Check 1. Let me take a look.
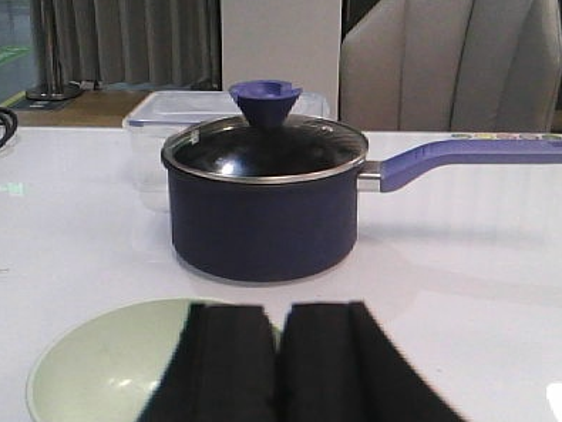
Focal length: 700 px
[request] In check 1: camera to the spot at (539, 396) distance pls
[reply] 43.3 cm
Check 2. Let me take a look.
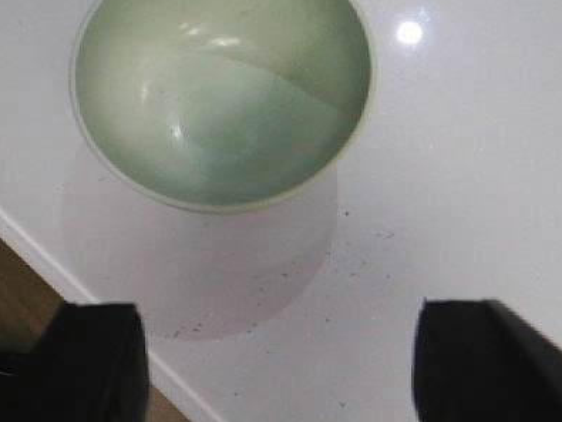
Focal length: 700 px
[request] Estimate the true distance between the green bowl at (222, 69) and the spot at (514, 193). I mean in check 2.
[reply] 15.6 cm
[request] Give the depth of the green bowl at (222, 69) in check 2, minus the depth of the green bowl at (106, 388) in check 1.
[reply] -8.4 cm
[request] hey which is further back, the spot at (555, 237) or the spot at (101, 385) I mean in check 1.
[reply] the spot at (555, 237)
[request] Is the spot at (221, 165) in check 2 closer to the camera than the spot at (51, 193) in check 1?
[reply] yes
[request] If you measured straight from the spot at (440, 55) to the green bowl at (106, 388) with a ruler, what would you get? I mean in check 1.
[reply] 132.7 cm
